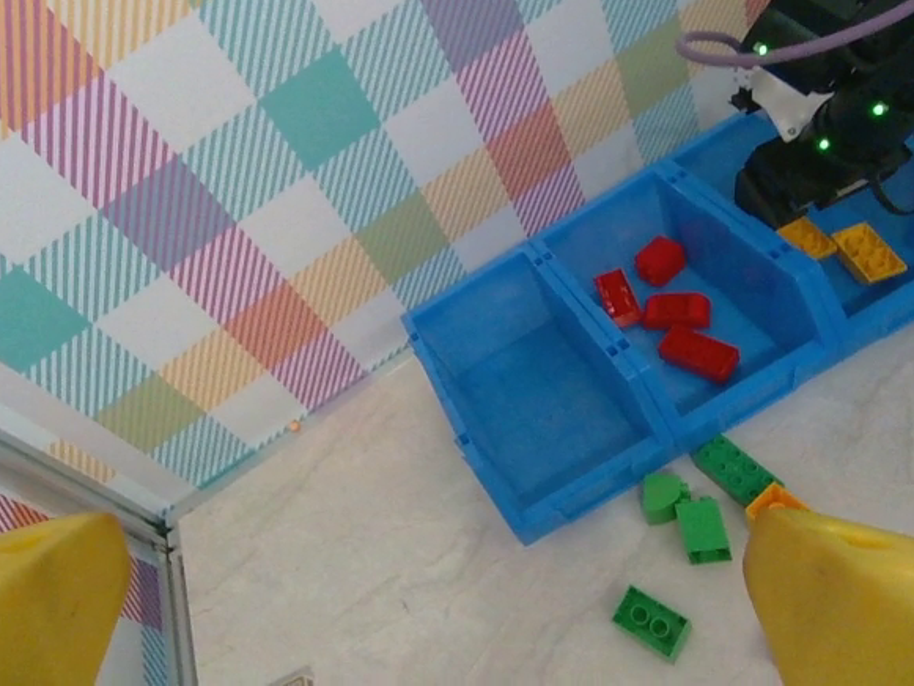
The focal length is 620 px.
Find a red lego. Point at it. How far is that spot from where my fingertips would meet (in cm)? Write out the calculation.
Where the fingertips would meet: at (435, 544), depth: about 9.3 cm
Red lego: at (688, 348), depth: about 57.4 cm
Ahead = object depth - fingertip depth = 57.4 - 9.3 = 48.1 cm
Right of the fingertips: about 24.0 cm
Down from the fingertips: about 0.0 cm
Straight-line distance = sqrt(ahead^2 + right^2 + down^2) = sqrt(48.1^2 + 24.0^2 + 0.0^2) = 53.8 cm
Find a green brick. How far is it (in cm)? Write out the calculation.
Position in the image: (719, 458)
Edge pixels: (722, 487), (748, 455)
Size in pixels = sqrt((748 - 722)^2 + (487 - 455)^2) = 41 px
True size: about 3.4 cm
Distance from the camera = focal length * true size / size in pixels = 620 * 3.4 / 41 = 51.4 cm
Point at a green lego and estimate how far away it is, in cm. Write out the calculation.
Position in the image: (647, 619)
Edge pixels: (641, 641), (663, 605)
Size in pixels = sqrt((663 - 641)^2 + (641 - 605)^2) = 42 px
True size: about 3.1 cm
Distance from the camera = focal length * true size / size in pixels = 620 * 3.1 / 42 = 45.8 cm
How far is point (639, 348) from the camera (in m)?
0.625
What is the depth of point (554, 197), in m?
0.758
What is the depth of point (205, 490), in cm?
78.5
